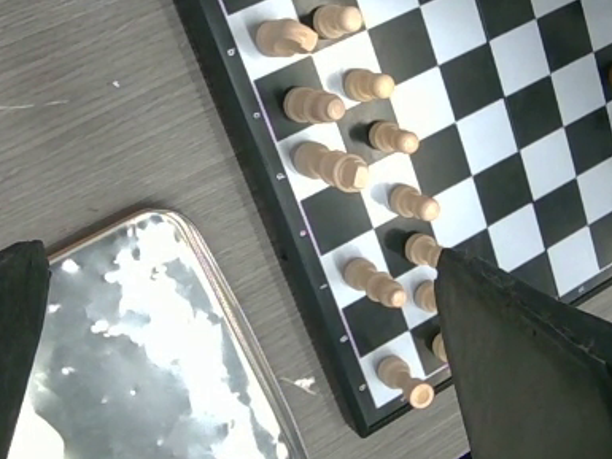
In three-dimensional space, how far apart are the point at (94, 442) and the point at (232, 416)? Tell me briefly. Close to 7 centimetres.
In three-dimensional space, how far apart are the point at (339, 200) and the point at (449, 280)? Tell me briefly. Close to 21 centimetres.
In three-dimensional space, how far apart are the point at (581, 73) and the point at (558, 253)? Tell me briefly. Close to 10 centimetres.
Give me the range from the camera to the point at (581, 73). Tell me briefly. About 39 centimetres.
